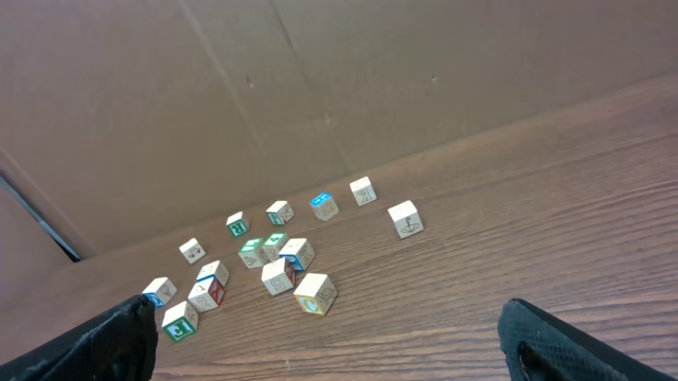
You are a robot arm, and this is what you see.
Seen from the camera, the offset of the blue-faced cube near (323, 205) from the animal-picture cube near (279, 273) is 4.9 centimeters to the right, 7.6 centimeters up and 11.8 centimeters forward.
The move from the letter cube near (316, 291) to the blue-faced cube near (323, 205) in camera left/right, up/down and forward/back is 0.2 centimeters to the right, 8.1 centimeters up and 17.5 centimeters forward.
